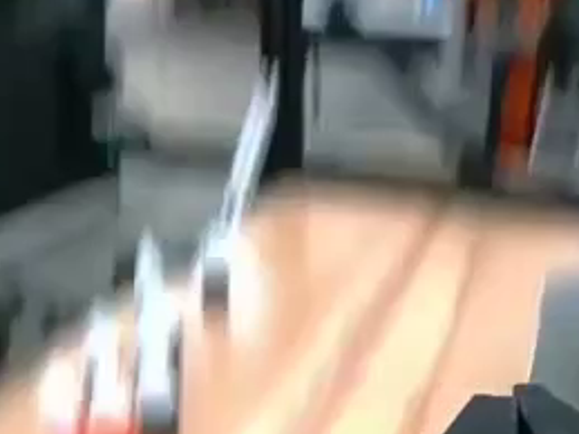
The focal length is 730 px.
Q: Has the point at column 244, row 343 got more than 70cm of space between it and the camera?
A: No
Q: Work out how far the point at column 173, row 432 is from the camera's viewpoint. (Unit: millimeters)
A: 371
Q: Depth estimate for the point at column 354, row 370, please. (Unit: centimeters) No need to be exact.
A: 43
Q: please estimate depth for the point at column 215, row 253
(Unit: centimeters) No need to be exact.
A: 61
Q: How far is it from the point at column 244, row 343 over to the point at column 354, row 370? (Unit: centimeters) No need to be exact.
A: 8
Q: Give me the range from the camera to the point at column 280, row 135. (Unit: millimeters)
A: 763
